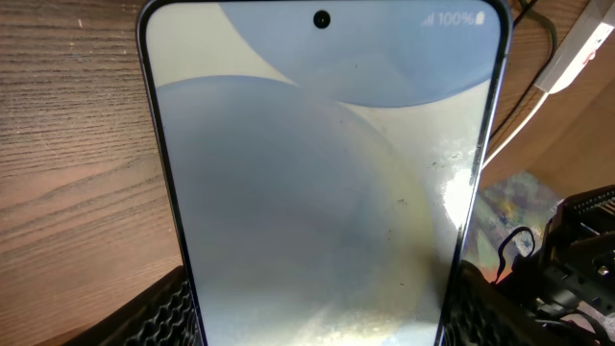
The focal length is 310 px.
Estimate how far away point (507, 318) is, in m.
0.066
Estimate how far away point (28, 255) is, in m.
0.199
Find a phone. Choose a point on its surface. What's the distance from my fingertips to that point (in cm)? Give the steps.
Where the fingertips would meet: at (305, 284), depth ≈ 9.5 cm
Phone: at (318, 192), depth ≈ 7.8 cm
Ahead = object depth − fingertip depth = 7.8 − 9.5 = -1.7 cm
Right of the fingertips ≈ 0.3 cm
Down from the fingertips ≈ -2.9 cm
Straight-line distance = √(ahead² + right² + down²) = √((-1.7)² + 0.3² + (-2.9)²) = 3.4 cm
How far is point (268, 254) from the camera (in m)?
0.085
